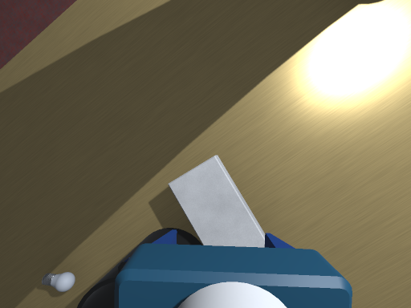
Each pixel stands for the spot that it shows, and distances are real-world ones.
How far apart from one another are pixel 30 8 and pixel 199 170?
5.573 feet

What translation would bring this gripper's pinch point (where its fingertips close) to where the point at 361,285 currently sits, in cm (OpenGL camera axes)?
(14.0, -6.2, -5.1)

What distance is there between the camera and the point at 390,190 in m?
0.205

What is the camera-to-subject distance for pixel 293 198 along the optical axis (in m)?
0.217

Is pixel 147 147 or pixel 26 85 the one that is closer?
pixel 147 147

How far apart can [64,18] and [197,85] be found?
7.10 inches

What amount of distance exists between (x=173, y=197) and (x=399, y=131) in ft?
0.757

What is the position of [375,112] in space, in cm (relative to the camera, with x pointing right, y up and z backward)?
(16.3, 4.0, -20.6)

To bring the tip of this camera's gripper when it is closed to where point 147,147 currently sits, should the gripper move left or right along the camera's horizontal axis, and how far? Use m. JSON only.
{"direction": "left", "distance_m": 0.075}

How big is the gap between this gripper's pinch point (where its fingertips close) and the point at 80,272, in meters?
0.197

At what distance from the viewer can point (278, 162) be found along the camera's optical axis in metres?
0.219

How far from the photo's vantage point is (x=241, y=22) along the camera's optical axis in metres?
0.224

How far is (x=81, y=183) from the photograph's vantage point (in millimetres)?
251

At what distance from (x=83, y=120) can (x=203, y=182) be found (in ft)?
0.536

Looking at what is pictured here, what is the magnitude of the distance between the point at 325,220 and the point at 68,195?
0.283 metres

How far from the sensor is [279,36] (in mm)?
219

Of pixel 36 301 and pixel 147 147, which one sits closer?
pixel 147 147

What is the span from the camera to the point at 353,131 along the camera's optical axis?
0.209 meters

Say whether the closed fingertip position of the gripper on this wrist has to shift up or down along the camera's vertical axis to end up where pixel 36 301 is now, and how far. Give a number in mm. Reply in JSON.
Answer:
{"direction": "down", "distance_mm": 113}

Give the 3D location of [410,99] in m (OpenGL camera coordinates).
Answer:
(0.193, 0.051, -0.202)

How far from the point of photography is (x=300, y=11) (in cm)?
21.6

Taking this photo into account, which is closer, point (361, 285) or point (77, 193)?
point (361, 285)

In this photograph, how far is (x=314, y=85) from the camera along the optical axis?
21.4cm

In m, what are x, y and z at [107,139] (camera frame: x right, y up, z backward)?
(-0.111, 0.017, -0.246)

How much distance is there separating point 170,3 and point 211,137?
154mm
